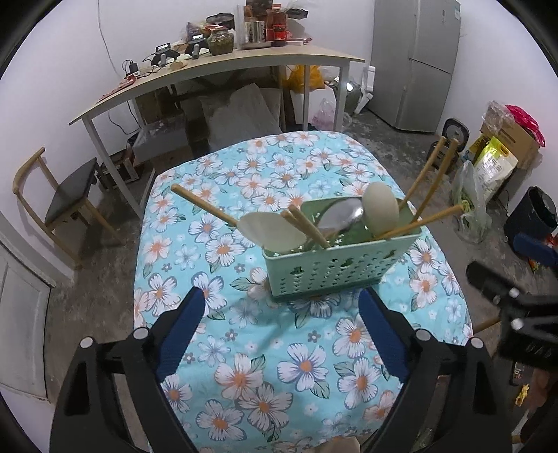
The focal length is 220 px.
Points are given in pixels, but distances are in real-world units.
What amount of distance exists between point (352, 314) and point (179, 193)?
10.70 inches

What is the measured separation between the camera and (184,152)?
37.45 inches

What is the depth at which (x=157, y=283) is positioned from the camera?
0.313 m

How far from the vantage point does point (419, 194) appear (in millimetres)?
1129

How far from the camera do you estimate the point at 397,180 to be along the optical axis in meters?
1.202

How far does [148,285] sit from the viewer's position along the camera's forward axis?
31.1 centimetres

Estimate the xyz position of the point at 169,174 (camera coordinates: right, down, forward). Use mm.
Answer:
(-281, -153, 483)

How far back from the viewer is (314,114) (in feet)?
4.584

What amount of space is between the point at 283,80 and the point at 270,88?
1.418 ft

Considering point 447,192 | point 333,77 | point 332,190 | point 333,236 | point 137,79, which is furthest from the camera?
point 333,77

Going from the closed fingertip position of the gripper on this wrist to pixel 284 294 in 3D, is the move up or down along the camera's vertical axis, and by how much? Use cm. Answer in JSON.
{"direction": "down", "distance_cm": 5.0}

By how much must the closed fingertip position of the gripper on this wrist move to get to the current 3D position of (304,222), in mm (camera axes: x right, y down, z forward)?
(17, -43, 9)

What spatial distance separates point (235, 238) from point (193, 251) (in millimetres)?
78

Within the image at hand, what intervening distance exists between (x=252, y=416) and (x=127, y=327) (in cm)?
82.4

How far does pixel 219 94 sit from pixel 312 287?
57.28 inches

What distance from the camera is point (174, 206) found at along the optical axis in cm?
42.0

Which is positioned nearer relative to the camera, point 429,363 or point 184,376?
point 429,363

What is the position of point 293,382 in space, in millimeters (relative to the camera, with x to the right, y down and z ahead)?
(19, 193, 231)

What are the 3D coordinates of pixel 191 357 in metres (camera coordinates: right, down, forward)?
(-0.125, 0.174, 0.250)

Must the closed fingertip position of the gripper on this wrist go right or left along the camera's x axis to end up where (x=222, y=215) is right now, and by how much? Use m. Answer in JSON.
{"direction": "left", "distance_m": 0.050}

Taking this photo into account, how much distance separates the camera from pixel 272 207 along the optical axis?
1.327 ft

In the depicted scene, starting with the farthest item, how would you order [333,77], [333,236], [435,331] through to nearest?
[333,77], [435,331], [333,236]

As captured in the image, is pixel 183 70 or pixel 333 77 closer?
pixel 183 70

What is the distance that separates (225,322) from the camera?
11.19 inches

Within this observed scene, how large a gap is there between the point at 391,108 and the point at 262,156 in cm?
178.2

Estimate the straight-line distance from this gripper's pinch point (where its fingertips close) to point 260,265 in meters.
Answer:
0.210

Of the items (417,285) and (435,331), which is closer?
(435,331)
